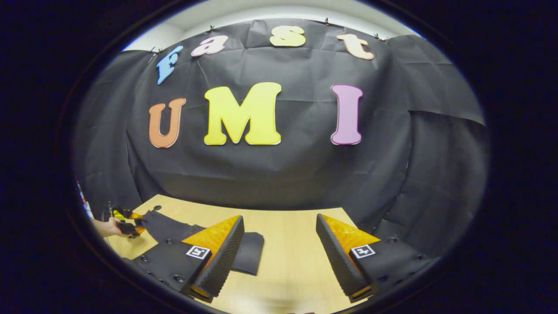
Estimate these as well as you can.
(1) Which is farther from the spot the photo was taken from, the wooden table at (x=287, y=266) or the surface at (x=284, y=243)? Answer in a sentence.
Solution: As for the wooden table at (x=287, y=266) and the surface at (x=284, y=243), the farther away is the surface at (x=284, y=243).
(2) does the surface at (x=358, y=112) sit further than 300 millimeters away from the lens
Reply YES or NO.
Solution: YES
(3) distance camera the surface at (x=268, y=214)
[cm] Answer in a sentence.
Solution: The distance from the camera to the surface at (x=268, y=214) is 66.6 centimeters.
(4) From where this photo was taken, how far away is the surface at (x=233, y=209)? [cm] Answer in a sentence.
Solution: The surface at (x=233, y=209) appears at a camera distance of 70.5 centimeters.
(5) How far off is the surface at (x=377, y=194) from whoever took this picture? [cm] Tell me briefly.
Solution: The surface at (x=377, y=194) is at a depth of 65.2 centimeters.
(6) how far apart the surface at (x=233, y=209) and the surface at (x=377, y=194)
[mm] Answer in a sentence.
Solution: The distance of the surface at (x=233, y=209) from the surface at (x=377, y=194) is about 833 millimeters.
